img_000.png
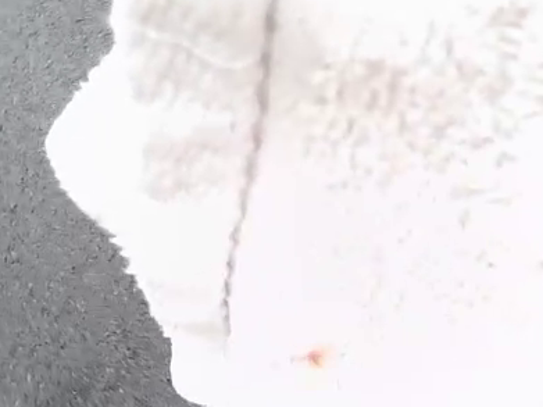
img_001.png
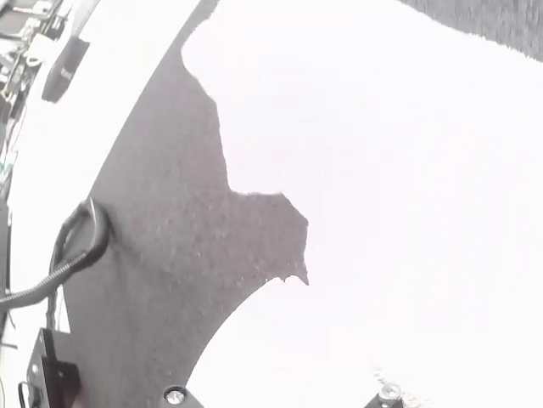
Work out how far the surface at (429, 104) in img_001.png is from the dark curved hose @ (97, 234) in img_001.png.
11.2 in
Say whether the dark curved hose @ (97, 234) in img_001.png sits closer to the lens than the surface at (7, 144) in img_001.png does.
Yes
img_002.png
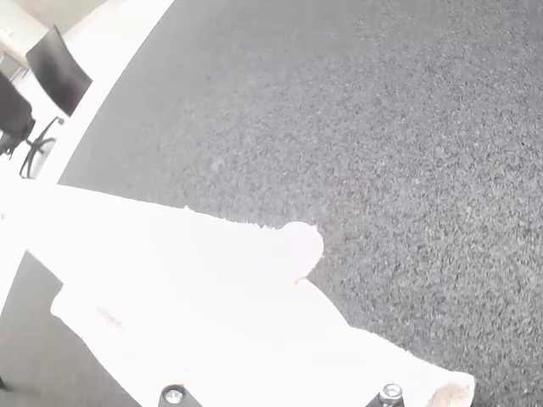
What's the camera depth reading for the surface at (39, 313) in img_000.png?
8.1 in
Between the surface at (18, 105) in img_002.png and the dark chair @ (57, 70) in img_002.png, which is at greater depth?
The surface at (18, 105) in img_002.png
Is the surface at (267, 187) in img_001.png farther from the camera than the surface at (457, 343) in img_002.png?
Yes
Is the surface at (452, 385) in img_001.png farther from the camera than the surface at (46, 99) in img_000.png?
No
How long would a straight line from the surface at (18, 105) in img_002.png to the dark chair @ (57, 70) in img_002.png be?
77.2 in
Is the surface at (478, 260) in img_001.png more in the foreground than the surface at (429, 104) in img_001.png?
Yes
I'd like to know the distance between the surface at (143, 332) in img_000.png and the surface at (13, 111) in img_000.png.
4.3 in
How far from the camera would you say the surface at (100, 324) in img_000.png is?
7.3 in
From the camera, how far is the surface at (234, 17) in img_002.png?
22.3 in
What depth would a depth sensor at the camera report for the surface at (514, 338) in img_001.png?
4.9 in
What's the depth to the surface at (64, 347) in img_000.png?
7.6 in
